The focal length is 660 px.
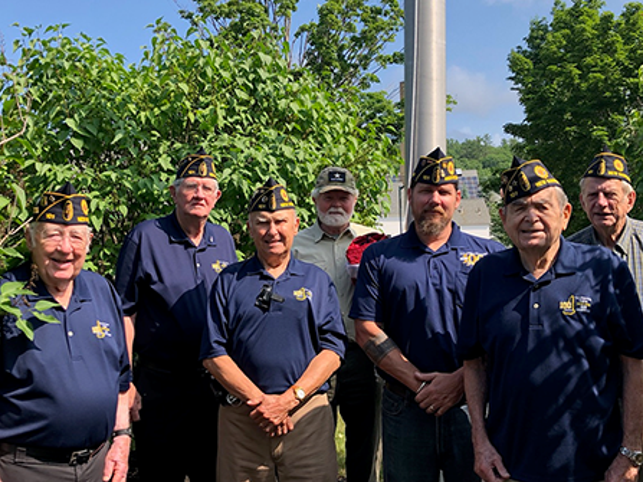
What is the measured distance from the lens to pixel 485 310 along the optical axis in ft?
9.32

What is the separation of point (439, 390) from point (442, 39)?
2.17 m

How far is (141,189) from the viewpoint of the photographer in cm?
444

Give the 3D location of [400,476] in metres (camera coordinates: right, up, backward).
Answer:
(0.40, -1.19, -3.32)

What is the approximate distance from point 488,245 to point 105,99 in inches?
111

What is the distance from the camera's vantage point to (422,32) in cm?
407

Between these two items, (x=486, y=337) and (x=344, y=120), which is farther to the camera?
(x=344, y=120)

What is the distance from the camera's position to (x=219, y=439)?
3530 mm

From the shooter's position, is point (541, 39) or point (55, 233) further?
point (541, 39)

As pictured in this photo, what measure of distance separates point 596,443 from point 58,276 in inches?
93.5

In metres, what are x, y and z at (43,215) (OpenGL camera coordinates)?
(-1.23, 0.11, -2.91)

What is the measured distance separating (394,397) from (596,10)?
31.3 meters

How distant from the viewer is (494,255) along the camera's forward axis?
2942mm

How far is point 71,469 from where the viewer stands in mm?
2816

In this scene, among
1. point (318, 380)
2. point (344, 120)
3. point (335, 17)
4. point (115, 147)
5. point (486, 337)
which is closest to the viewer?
point (486, 337)

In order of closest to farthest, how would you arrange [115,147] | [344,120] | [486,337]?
[486,337] → [115,147] → [344,120]

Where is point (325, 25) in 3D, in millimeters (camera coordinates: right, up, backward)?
(147, 7485, -22844)

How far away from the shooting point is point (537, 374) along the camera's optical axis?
105 inches

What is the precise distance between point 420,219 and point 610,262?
102 centimetres

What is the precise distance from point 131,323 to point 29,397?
40.5 inches

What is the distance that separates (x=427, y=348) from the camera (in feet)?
10.8

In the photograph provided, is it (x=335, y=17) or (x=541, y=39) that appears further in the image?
(x=541, y=39)

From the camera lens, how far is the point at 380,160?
5714mm
